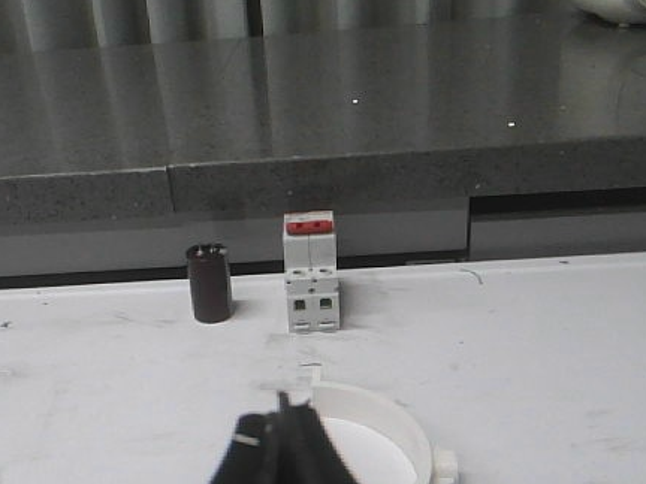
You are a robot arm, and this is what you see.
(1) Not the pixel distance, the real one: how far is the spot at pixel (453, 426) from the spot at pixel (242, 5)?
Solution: ~0.865 m
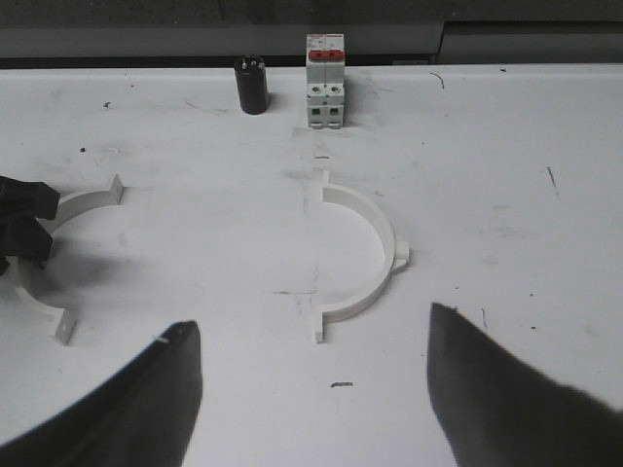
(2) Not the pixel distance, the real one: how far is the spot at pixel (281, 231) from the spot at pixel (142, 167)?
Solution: ~0.154 m
